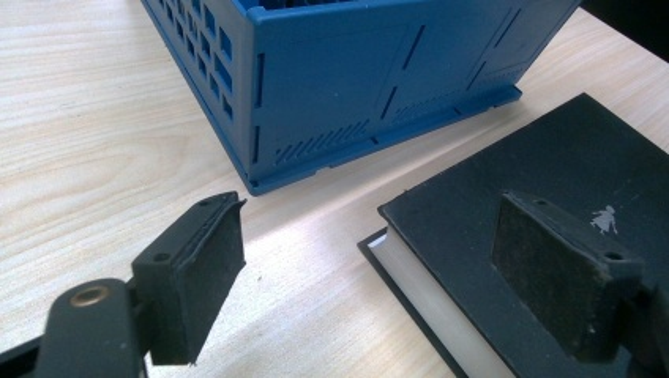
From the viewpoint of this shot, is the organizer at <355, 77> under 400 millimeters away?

yes

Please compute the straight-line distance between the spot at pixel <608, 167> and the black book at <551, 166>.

4.3 centimeters

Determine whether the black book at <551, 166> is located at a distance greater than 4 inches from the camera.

yes

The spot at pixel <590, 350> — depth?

6.5 centimeters

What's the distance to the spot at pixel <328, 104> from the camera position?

16.5 centimeters

